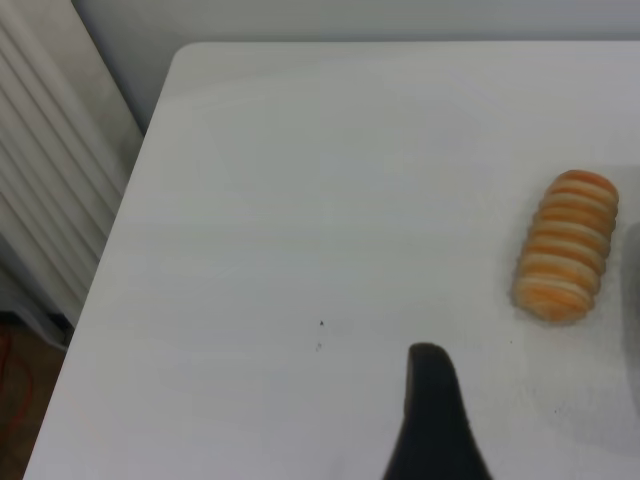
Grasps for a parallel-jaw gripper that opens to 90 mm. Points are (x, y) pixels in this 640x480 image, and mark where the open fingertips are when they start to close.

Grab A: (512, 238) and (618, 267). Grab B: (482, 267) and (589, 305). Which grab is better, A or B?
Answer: A

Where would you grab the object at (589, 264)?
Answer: [[514, 234], [618, 263]]

